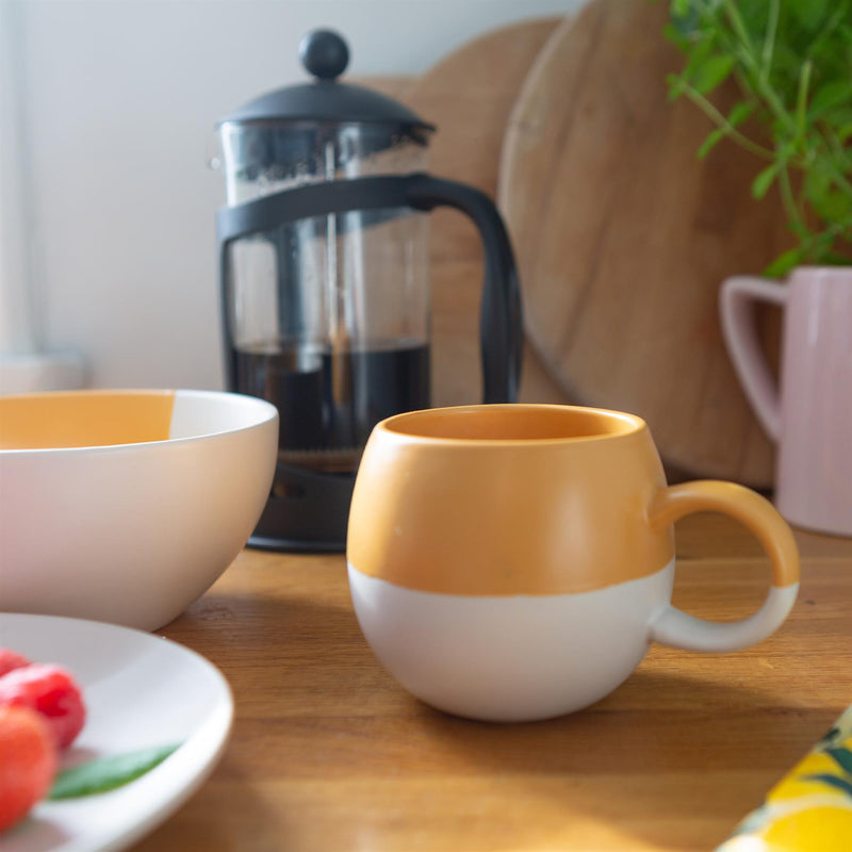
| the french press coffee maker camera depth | 27 in |
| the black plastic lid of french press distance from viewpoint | 26 in |
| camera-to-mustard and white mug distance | 18 in |
